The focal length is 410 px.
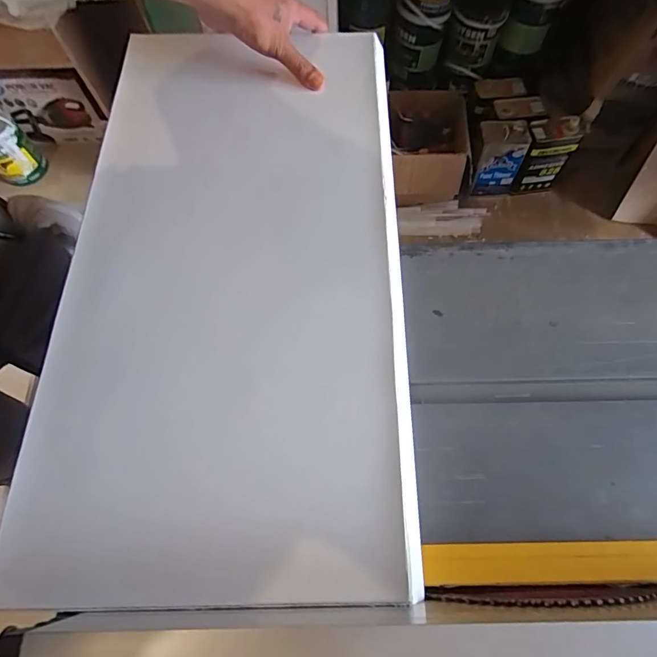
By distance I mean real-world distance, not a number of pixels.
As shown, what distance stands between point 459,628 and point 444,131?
149.9 cm

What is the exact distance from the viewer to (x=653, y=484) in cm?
31.7

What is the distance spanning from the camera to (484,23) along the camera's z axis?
121.7 cm

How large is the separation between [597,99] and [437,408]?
134.9 cm

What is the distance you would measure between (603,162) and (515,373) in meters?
1.430

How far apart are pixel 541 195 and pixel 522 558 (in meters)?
1.409

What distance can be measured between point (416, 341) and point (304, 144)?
261 mm

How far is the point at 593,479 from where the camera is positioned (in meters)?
0.321

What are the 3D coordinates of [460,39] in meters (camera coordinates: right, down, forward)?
(0.403, -0.859, 1.283)

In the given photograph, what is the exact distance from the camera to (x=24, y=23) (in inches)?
44.91

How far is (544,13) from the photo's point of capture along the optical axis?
1198 millimetres

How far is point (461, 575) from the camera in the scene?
0.977ft

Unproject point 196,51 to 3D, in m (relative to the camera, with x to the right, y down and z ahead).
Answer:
(-0.161, -0.341, 0.550)

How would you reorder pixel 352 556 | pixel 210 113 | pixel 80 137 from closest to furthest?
pixel 352 556 < pixel 210 113 < pixel 80 137

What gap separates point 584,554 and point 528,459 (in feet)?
0.261

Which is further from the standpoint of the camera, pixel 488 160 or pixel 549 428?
pixel 488 160

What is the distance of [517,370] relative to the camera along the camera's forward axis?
0.369m

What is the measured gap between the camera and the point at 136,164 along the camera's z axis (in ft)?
1.545

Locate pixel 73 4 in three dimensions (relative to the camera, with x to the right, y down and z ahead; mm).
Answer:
(-652, -832, 1174)

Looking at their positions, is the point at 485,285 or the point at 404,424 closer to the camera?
the point at 404,424

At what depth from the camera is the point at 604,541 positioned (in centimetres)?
30.2

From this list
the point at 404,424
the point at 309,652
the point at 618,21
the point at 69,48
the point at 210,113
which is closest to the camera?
the point at 309,652

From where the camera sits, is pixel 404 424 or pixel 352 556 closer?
pixel 352 556
